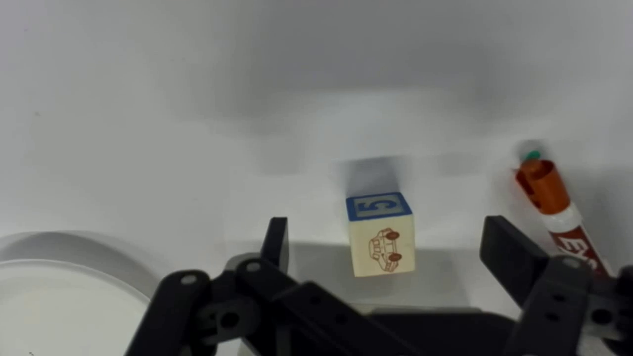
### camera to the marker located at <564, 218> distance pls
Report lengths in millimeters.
179 mm.

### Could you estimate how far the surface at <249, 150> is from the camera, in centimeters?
18.6 cm.

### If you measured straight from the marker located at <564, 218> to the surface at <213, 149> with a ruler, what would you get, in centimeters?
17.8 cm.

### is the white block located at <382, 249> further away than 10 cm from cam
Yes.

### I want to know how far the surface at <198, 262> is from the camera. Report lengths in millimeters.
207 mm.

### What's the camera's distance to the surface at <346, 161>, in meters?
0.187 m.

